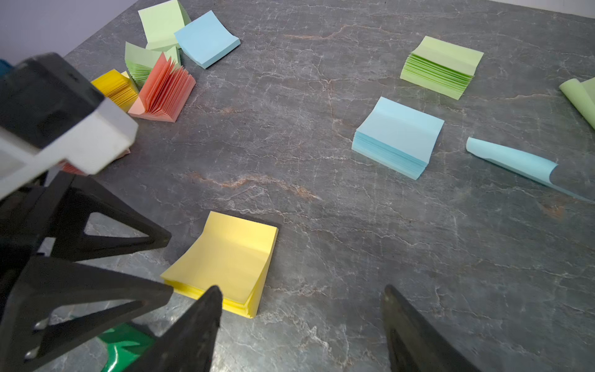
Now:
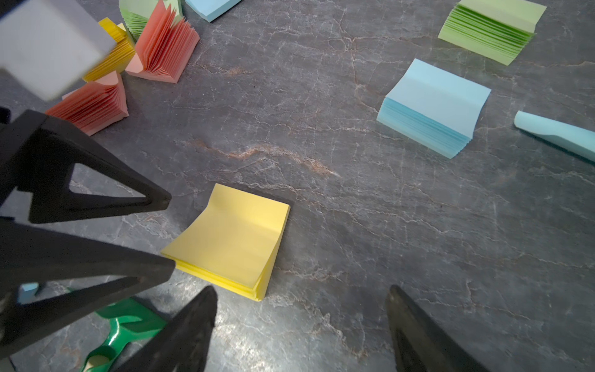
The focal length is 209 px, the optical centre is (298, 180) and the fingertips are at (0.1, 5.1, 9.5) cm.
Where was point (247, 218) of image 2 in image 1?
[239, 241]
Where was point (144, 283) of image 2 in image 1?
[147, 306]
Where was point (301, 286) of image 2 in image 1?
[290, 302]
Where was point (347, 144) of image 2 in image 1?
[327, 171]
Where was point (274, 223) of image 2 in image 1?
[264, 245]
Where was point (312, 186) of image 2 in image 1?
[298, 209]
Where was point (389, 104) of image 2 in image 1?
[359, 136]
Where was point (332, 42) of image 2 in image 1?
[311, 84]
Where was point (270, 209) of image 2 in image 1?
[260, 232]
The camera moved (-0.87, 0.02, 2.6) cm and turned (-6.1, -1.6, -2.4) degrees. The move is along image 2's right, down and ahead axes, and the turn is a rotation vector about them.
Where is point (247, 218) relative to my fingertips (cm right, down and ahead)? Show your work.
In image 1: (239, 241)
Lens distortion: small
Without the rotation = (239, 241) rotated by (6.1, 1.6, 2.4) degrees = (245, 215)
Shift in y = 215 - 218 = -3 px, too small to triangulate
Depth ~ 19.0 cm
Right of the camera ~ -4.7 cm
Down from the camera ~ 3.2 cm
From the fingertips = (right, down, depth) - fingertips = (-4.7, 3.2, 19.0) - (0.1, 5.1, 9.5) = (-4.8, -1.9, 9.5) cm
Would closing now pinch that exact spot? no
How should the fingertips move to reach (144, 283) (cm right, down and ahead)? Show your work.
In image 1: (147, 306)
Lens distortion: small
Without the rotation = (147, 306) rotated by (6.1, 1.6, 2.4) degrees = (159, 270)
Shift in x = 159 - 144 = 15 px
Pixels from centre = 159 - 298 = -139 px
Depth = (focal length * move right - pixels from centre * move ahead) / shift = (209 * (-0.87) - (-139) * 2.6) / 15 = (-181.83 - (-361.4)) / 15 = 179.57 / 15 = 12.0 cm
Right of the camera ~ -8.9 cm
Down from the camera ~ 5.5 cm
From the fingertips = (right, down, depth) - fingertips = (-8.9, 5.5, 12.0) - (0.1, 5.1, 9.5) = (-9.0, 0.4, 2.5) cm
Would closing now pinch that exact spot? no
